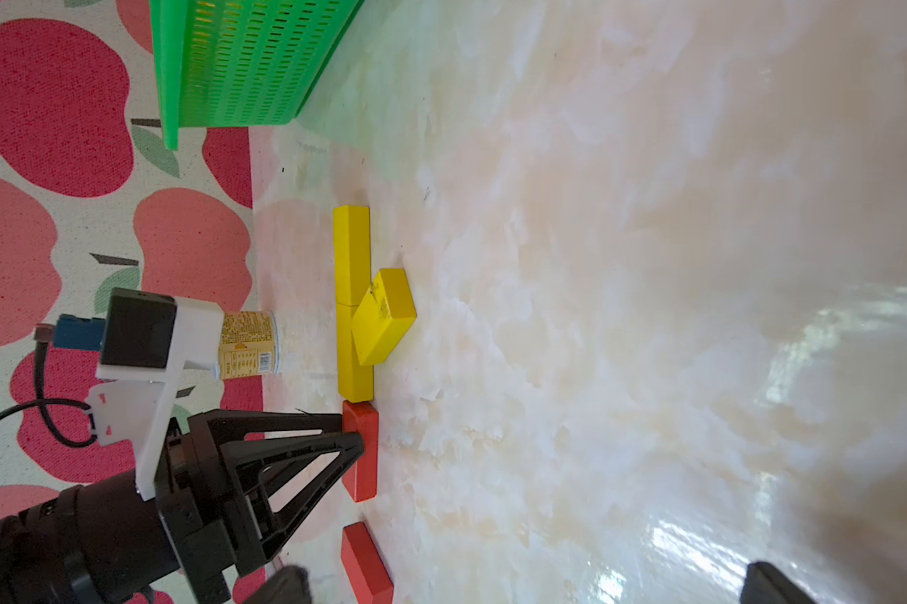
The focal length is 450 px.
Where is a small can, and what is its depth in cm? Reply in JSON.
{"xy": [248, 345], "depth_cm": 53.2}
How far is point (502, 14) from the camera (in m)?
0.178
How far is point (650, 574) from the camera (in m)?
0.138
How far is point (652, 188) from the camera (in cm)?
13.0
